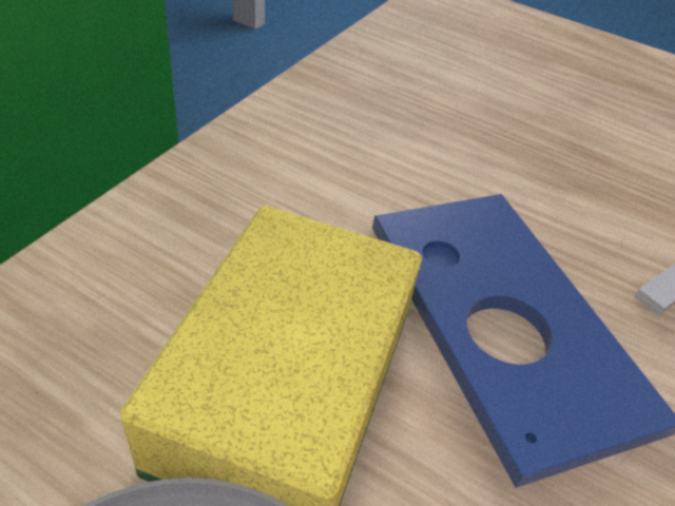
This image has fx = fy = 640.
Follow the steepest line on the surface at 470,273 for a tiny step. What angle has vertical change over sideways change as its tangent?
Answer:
0°.
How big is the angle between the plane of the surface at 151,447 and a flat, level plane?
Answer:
90°.
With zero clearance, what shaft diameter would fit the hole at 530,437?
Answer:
0.4cm.
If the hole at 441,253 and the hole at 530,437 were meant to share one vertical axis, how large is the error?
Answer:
9.3cm.
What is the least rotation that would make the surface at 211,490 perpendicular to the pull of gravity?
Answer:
85°.
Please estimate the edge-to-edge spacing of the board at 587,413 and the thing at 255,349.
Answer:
0.7cm.
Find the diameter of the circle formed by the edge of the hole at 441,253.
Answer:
1.7cm.
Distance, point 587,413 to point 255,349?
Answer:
12.7cm.
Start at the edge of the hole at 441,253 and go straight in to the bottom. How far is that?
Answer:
0.4cm.
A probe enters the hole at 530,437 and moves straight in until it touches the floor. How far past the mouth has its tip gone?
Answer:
0.4cm.
